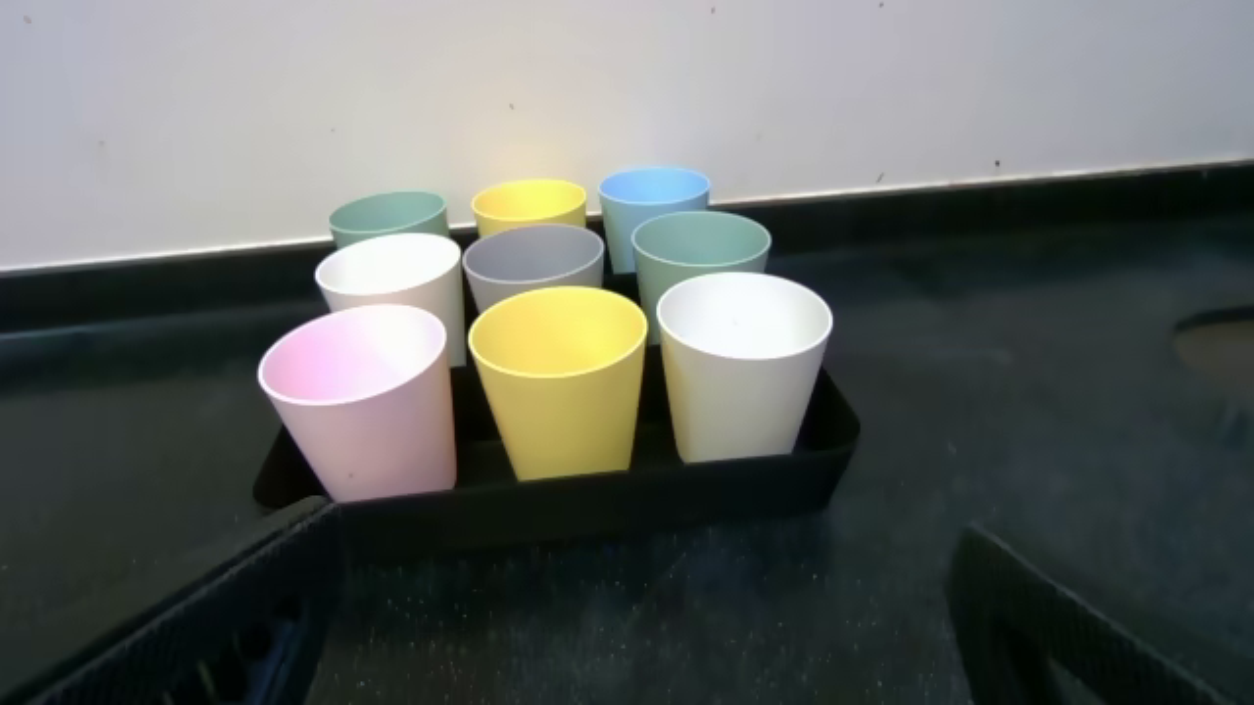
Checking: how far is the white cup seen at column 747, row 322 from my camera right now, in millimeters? 302 mm
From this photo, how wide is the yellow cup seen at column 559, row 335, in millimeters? 64 mm
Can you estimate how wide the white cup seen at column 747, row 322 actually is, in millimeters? 64 mm
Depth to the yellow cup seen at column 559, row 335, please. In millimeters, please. 301 mm
